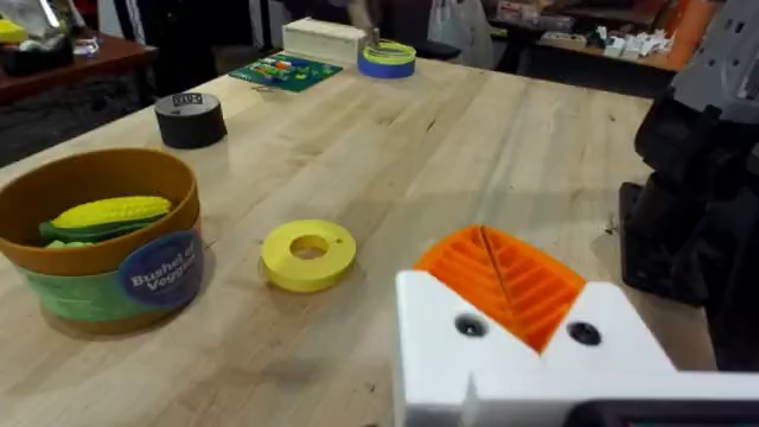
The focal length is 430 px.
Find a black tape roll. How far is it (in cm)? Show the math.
Position in the image: (187, 112)
Edges: (159, 127), (221, 113)
Size in the image = √((221 − 159)² + (127 − 113)²) = 64 px
True size ≈ 8.3 cm
Depth = focal length × true size ÷ size in the image = 430 × 8.3 ÷ 64 = 55.8 cm
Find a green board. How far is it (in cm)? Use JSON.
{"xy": [306, 71], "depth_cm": 84.5}
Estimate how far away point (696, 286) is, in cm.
40.6
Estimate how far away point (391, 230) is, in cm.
46.4
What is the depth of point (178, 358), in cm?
32.5
